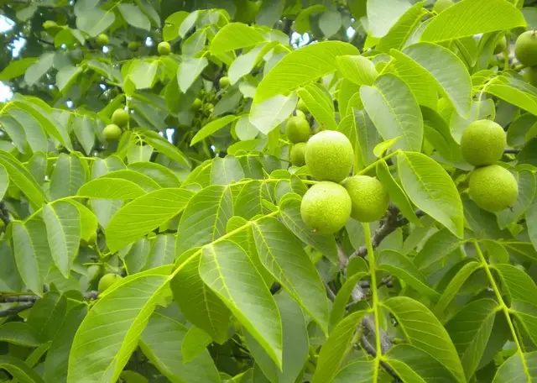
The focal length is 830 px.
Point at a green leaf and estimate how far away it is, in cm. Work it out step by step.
Pixel: (243, 294)
Edges: (211, 245), (280, 368)
Apparent size = √((280 - 211)² + (368 - 245)²) = 141 px
Real size ≈ 11.1 cm
Distance = focal length · real size / apparent size = 830 · 11.1 / 141 = 65.3 cm
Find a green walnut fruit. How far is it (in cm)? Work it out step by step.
Pixel: (325, 207)
Edges: (315, 232), (336, 183)
Apparent size = √((336 - 315)² + (232 - 183)²) = 53 px
Real size ≈ 4.5 cm
Distance = focal length · real size / apparent size = 830 · 4.5 / 53 = 70.5 cm
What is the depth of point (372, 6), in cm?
87.6
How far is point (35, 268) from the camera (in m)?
0.899
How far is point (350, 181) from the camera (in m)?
0.741
